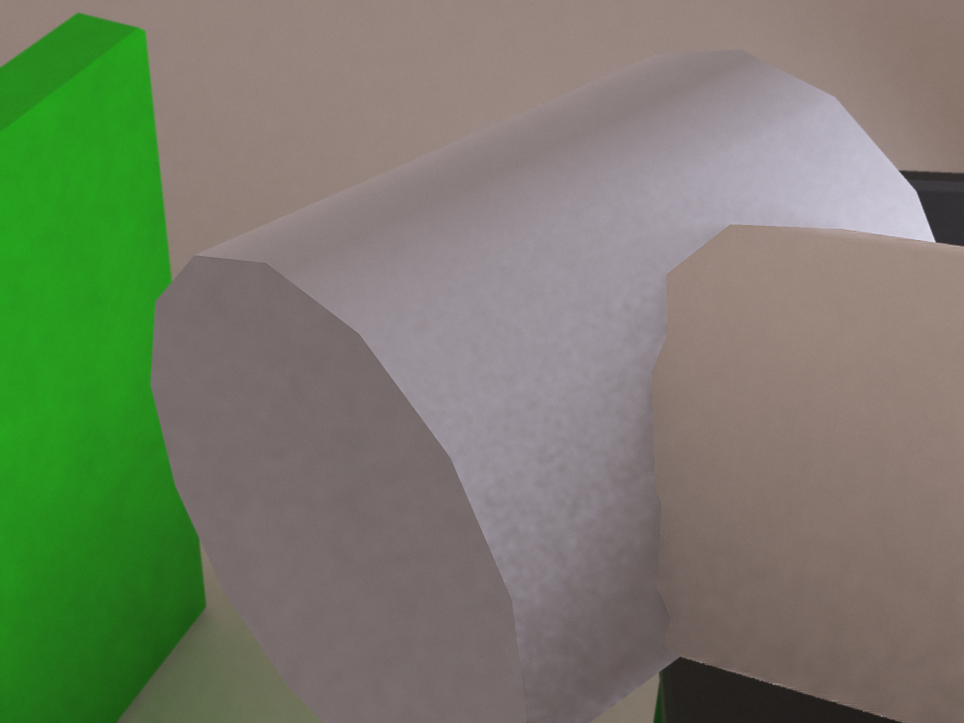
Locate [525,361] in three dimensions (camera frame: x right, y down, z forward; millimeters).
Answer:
(7, 0, 253)

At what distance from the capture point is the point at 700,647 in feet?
0.902

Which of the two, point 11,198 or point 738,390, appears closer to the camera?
point 738,390

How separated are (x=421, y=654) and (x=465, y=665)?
1.3 cm

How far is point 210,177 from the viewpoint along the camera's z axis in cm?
267.7

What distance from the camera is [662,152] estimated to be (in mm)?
289

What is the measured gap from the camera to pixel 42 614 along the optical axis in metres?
1.589

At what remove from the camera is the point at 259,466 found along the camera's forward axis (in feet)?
0.957

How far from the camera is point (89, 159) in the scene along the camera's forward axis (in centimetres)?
144.7

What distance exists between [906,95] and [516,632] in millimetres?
2867

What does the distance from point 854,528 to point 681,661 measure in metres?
1.078

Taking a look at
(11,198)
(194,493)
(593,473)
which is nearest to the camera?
(593,473)

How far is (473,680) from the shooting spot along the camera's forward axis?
26.3cm

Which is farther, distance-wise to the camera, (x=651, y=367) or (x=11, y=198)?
(x=11, y=198)

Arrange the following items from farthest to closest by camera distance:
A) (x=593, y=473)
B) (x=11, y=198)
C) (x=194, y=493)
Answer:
(x=11, y=198)
(x=194, y=493)
(x=593, y=473)

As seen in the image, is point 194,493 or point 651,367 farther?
point 194,493

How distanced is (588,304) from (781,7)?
3092 mm

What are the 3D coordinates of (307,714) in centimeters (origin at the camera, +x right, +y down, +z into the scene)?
(-19.3, 39.0, 182.4)

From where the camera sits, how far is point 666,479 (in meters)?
0.260

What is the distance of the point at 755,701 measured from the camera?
4.157 feet

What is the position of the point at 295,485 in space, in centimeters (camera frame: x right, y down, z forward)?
(-3.2, 2.1, 28.4)

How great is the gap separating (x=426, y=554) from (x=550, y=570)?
0.070 feet

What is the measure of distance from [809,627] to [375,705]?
3.30 inches
